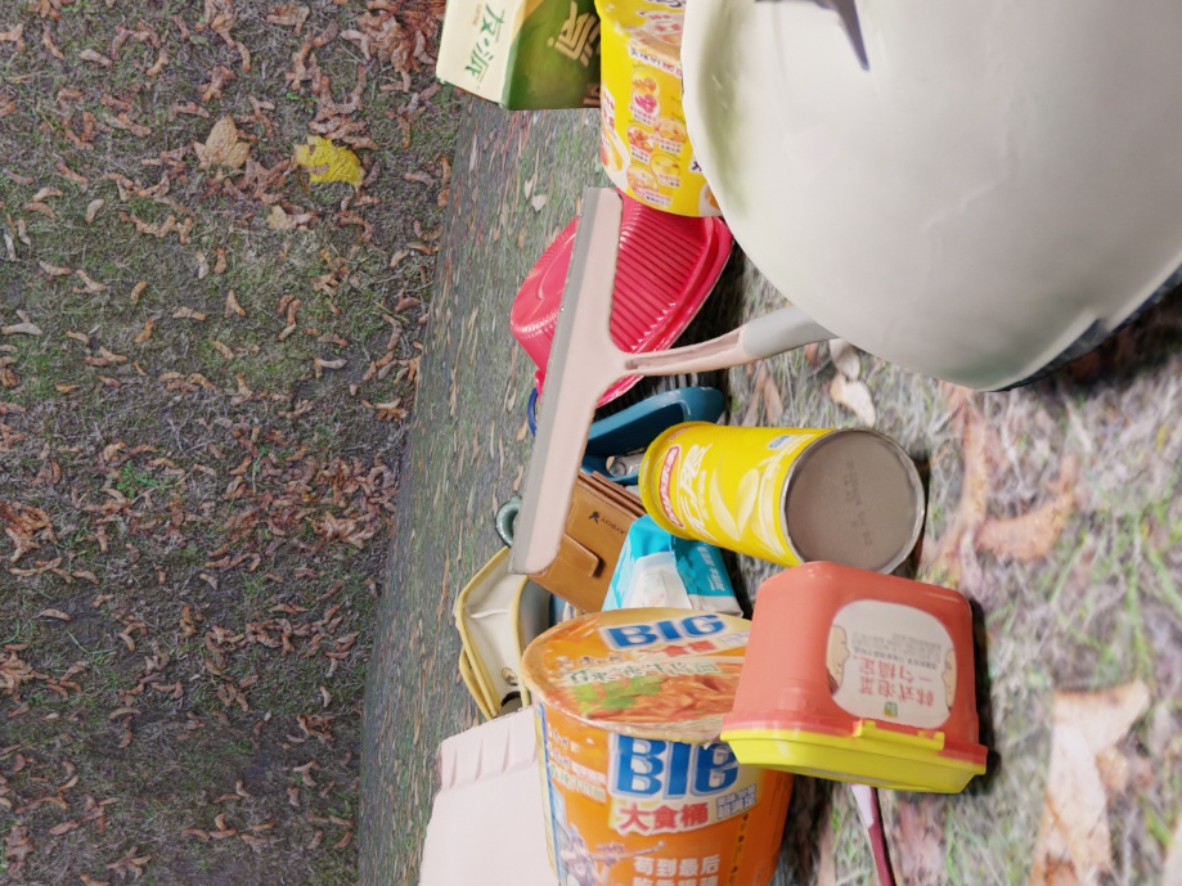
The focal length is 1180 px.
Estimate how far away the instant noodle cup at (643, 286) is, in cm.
82.4
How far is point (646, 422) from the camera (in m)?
0.781
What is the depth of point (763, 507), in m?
0.572
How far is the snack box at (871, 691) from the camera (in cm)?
47.1
